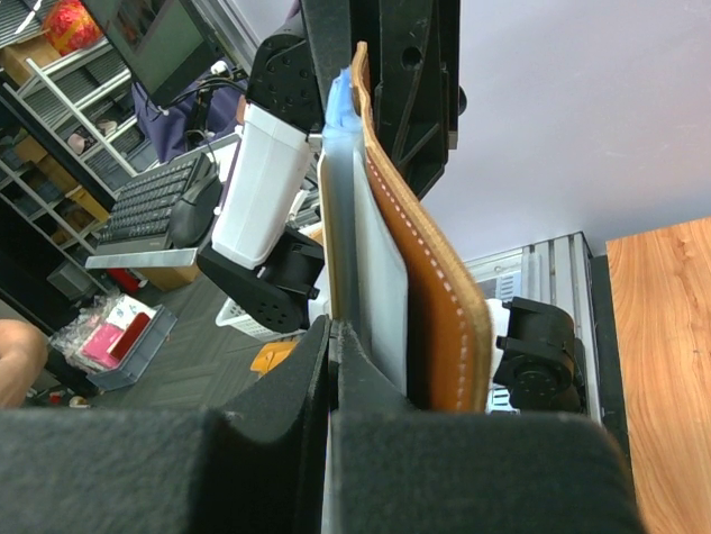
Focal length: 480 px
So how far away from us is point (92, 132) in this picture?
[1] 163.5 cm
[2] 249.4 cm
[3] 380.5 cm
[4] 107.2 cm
[3] 380.5 cm
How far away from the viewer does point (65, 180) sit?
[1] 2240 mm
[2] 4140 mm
[2] 4140 mm
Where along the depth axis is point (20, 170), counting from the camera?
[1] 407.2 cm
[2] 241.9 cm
[1] 407.2 cm
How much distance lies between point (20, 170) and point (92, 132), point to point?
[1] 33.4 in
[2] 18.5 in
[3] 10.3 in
[1] 33.4 in
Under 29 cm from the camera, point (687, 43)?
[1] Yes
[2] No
[2] No
